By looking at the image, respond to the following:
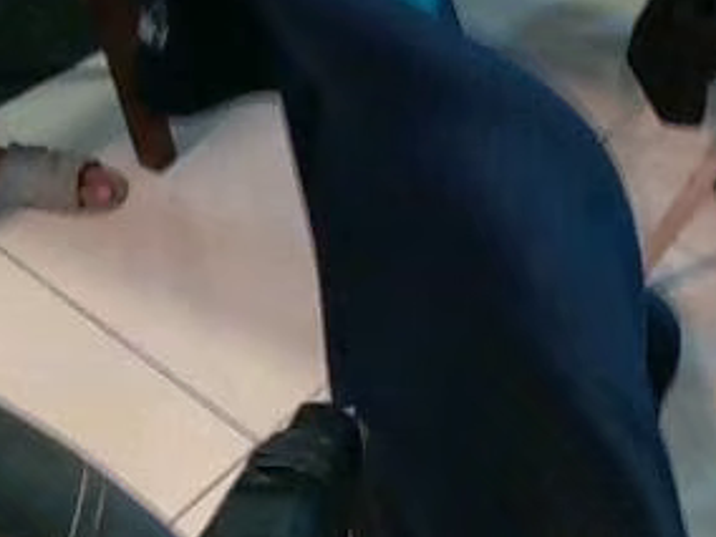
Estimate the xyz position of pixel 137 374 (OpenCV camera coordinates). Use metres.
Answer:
(-0.242, 0.118, 1.157)

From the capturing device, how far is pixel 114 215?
4.429 feet

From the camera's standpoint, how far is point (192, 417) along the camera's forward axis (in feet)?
3.63

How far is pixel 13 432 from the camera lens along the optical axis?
1.396 ft

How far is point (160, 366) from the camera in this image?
1162 millimetres

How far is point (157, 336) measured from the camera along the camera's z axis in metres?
1.19

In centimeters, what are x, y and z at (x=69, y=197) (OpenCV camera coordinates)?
(-36.1, -8.9, 133.7)

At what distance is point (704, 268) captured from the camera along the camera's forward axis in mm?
1156

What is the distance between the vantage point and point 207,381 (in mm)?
1140

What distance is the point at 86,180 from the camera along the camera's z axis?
1.33m

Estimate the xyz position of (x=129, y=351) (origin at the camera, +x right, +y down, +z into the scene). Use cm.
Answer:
(-25.6, 9.4, 118.2)

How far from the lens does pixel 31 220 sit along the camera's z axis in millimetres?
1359

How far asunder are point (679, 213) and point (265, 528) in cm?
103.1
